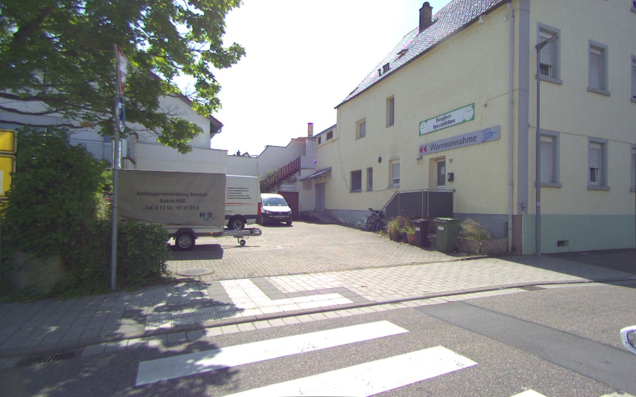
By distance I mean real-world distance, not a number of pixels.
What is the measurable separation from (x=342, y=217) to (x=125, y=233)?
51.9ft

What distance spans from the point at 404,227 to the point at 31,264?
1087 cm

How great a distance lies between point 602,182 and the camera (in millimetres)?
12020

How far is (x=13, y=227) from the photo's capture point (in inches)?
200

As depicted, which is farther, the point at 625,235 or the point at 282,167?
the point at 282,167

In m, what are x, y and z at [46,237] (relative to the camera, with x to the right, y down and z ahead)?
(-4.44, 0.57, 5.29)

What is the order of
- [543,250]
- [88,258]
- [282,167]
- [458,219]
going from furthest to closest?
[282,167], [458,219], [543,250], [88,258]

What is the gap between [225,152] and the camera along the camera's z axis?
21987 millimetres

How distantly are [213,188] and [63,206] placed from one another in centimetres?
511

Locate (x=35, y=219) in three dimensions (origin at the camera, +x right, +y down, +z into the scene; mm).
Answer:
(-4449, 280, 5096)

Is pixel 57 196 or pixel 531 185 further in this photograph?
pixel 531 185

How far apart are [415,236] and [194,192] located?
751 cm

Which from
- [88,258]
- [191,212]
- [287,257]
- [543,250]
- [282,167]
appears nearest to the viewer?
[88,258]

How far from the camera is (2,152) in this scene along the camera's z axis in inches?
200

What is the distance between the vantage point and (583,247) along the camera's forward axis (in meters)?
11.5

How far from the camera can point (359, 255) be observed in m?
9.54

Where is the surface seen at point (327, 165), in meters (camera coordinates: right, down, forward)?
(0.49, -2.46, 23.44)

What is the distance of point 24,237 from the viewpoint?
5230mm

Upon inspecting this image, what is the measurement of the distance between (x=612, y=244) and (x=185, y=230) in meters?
15.2

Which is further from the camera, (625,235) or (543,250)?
(625,235)

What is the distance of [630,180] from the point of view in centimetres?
1307

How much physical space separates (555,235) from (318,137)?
17604 millimetres

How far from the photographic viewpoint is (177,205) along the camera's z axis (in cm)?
986
